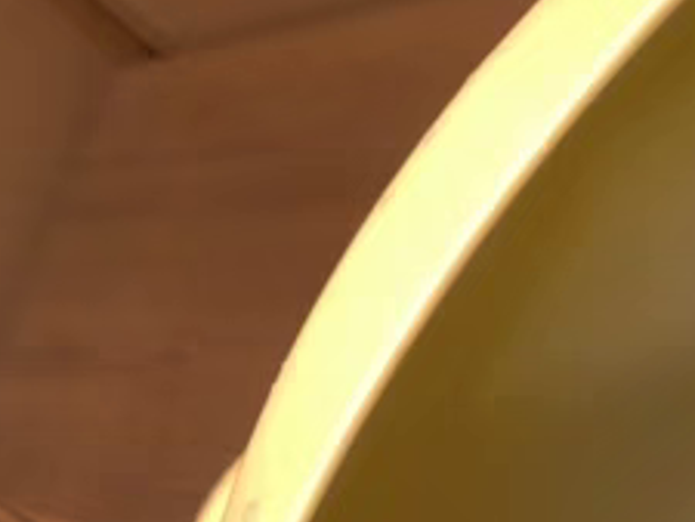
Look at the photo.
The camera's distance to the yellow-green plate at (x=693, y=372) comes out to 4.5 in.
The scene depth at the spot at (x=66, y=474) is 25.0 in.
From the yellow-green plate at (x=693, y=372) to the spot at (x=254, y=16) it is 26.6 in.
